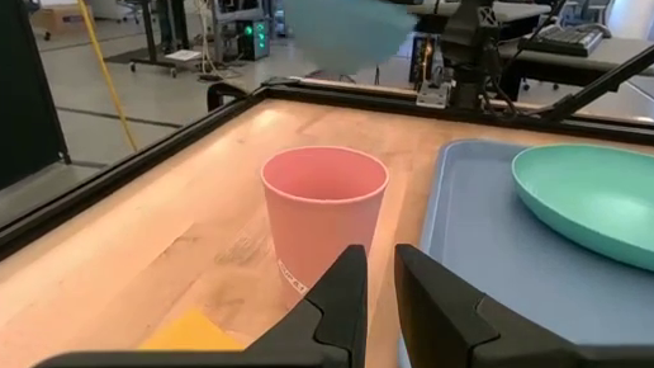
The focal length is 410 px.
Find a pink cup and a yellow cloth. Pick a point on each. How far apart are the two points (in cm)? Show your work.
Pink cup: at (323, 180), depth ≈ 29.9 cm
Yellow cloth: at (193, 333), depth ≈ 25.8 cm
Gap across the image ≈ 12.6 cm
Depth gap = 29.9 − 25.8 = 4.1 cm
Distance = √(gap across the image² + depth gap²) = √(12.6² + 4.1²) = 13.3 cm
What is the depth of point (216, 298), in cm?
30.0
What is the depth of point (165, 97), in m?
3.38
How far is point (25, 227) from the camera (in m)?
0.35
